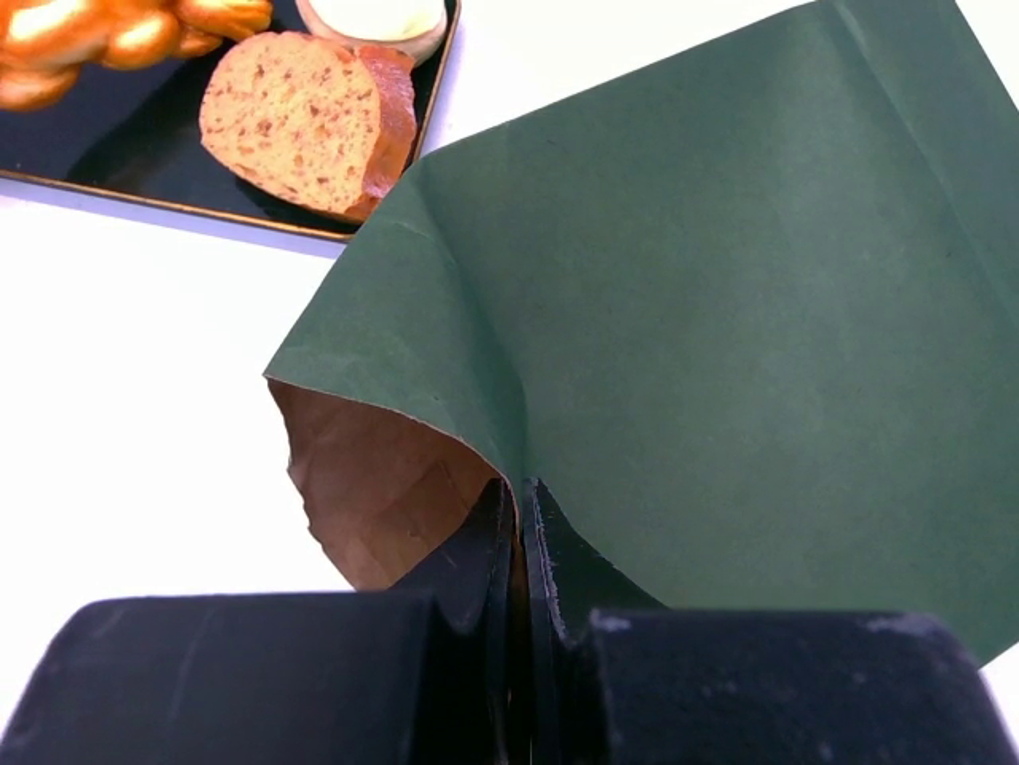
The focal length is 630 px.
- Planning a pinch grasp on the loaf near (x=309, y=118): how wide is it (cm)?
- ~8.0 cm
